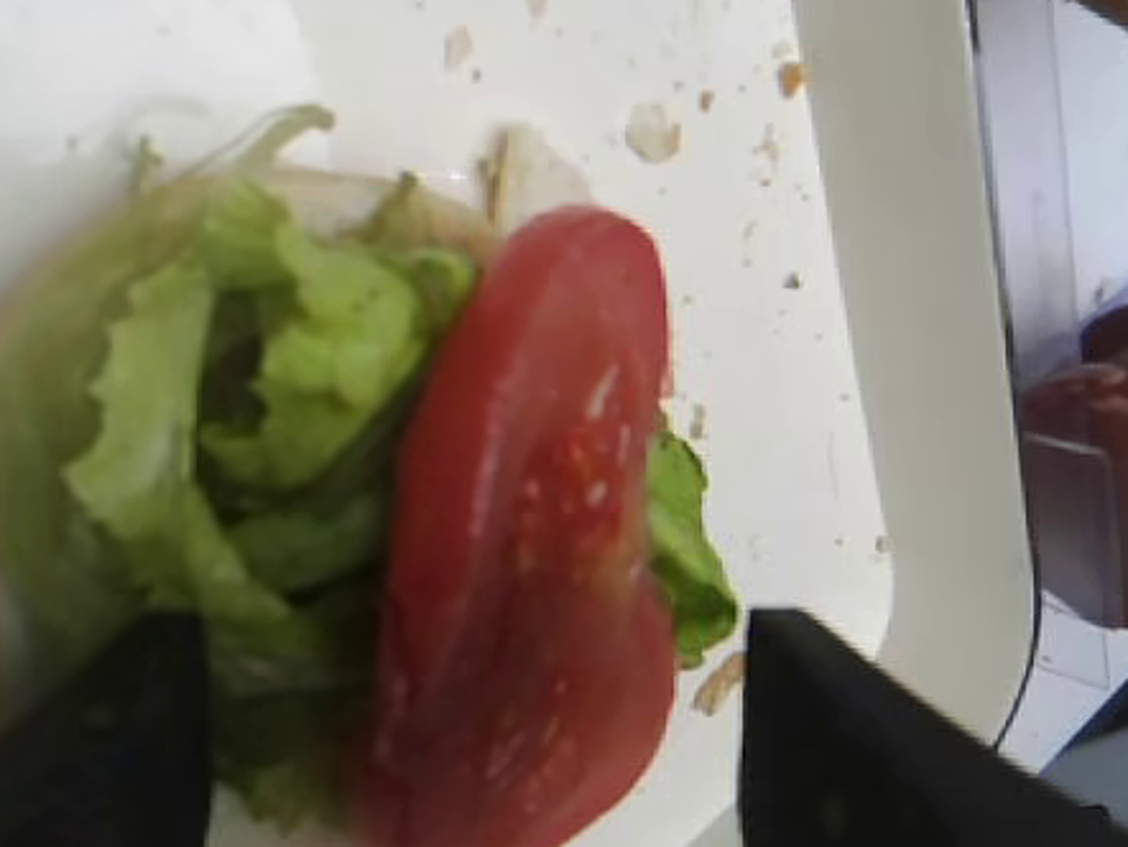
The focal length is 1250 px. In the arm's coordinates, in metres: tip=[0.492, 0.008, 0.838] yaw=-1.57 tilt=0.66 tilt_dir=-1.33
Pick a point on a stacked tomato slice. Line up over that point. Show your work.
Stacked tomato slice: at (521, 562)
Going straight down, the gripper lands at: (468, 694)
Error right in the picture ~ 0.008 m
Error up in the picture ~ 0.011 m
Picture right, in the arm's axes = (cos(yaw), sin(yaw)) = (cos(-1.57), sin(-1.57)) = (0.001, -1.000)
Picture up, in the arm's axes = (-sin(yaw), cos(yaw)) = (1.000, 0.001)
Move = error right * picture right + error up * picture up = 0.008 * (0.001, -1.000) + 0.011 * (1.000, 0.001) = (0.011, -0.008) m
Goal = tip + move = (0.492, 0.008) + (0.011, -0.008) = (0.503, 0.000) m
Length of the move = sqrt(0.011**2 + (-0.008)**2) = 0.014 m
Lined up before the move (within 0.02 m)? 0.014 < 0.02, so yes
